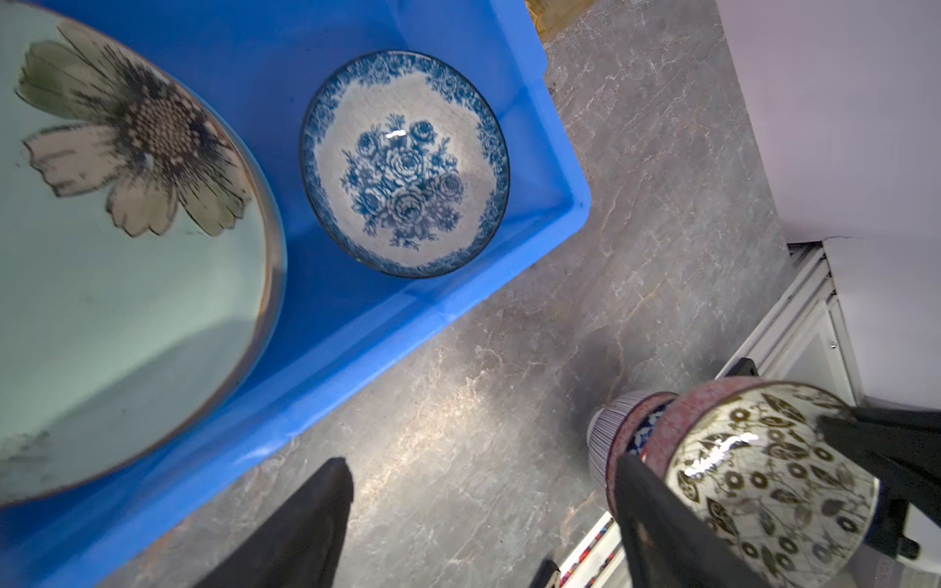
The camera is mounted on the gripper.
The true width of the blue floral bowl is 11.4 cm.
From the viewpoint of this photo, the pale green flower plate is 16.3 cm away.
